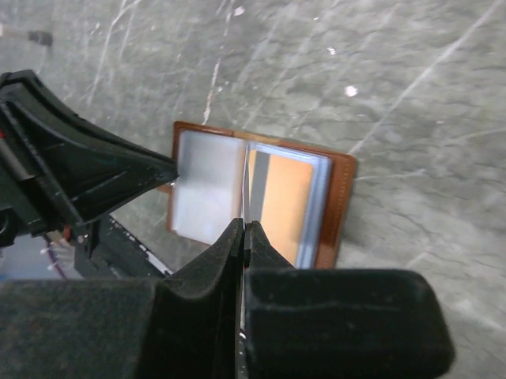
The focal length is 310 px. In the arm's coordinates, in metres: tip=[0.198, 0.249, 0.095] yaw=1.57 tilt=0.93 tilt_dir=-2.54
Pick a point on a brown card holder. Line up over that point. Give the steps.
Brown card holder: pixel (343, 162)
Going straight down, the gripper lands at: (324, 197)
Error right in the picture ≈ 0.010 m
Error up in the picture ≈ 0.024 m
Picture right, in the arm's axes = (cos(yaw), sin(yaw)) = (cos(1.57), sin(1.57)) = (0.001, 1.000)
Picture up, in the arm's axes = (-sin(yaw), cos(yaw)) = (-1.000, 0.001)
Move = error right × picture right + error up × picture up = 0.010 × (0.001, 1.000) + 0.024 × (-1.000, 0.001) = (-0.024, 0.010) m
Goal = tip + move = (0.198, 0.249) + (-0.024, 0.010) = (0.174, 0.259) m
Distance to move = √((-0.024)² + 0.010²) = 0.026 m
Lined up already (within 0.02 m)? 0.026 ≥ 0.02, so no
